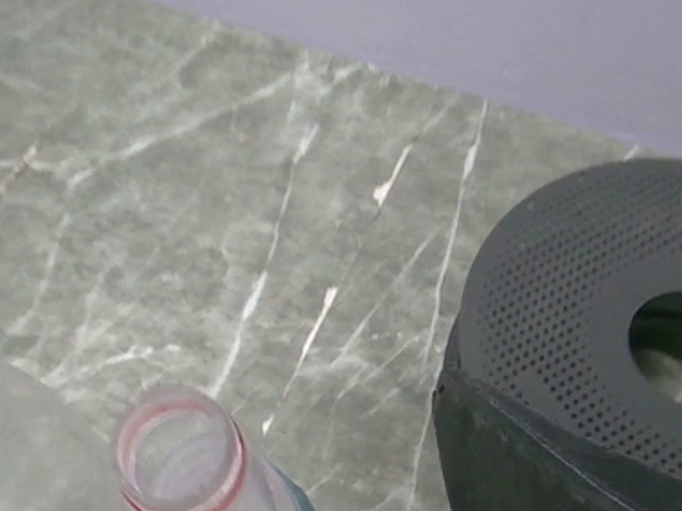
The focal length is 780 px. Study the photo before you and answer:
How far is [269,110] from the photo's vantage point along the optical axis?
20.02 inches

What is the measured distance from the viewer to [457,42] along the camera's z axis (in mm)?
490

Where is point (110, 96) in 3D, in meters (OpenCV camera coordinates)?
(-0.156, -0.108, 0.516)

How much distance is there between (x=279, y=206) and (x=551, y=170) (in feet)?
0.531

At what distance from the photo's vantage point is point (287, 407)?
40.8 cm

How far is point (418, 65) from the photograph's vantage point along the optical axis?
1.692 ft

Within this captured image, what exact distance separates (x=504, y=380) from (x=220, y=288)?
0.565 ft

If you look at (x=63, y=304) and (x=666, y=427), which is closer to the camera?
(x=666, y=427)

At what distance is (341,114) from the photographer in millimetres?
507

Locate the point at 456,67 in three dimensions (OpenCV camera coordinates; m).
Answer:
(0.069, -0.117, 0.505)

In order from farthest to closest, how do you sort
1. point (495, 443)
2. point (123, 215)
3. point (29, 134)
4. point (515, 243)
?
1. point (29, 134)
2. point (123, 215)
3. point (515, 243)
4. point (495, 443)

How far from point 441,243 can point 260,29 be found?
20.5cm

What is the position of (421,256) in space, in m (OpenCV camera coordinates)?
(0.044, 0.001, 0.455)

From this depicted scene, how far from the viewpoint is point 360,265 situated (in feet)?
1.482

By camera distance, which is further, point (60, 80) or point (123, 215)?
point (60, 80)

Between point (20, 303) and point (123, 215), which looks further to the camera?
point (123, 215)

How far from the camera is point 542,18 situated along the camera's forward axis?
1.497 feet

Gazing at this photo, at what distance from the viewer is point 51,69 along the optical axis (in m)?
0.529

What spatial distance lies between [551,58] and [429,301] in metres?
0.160

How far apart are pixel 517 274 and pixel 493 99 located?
17.4 centimetres

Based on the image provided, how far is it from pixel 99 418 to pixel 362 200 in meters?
0.198

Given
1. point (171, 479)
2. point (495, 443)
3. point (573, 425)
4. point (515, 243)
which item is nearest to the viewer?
point (495, 443)

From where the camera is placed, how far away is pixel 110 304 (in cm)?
43.8
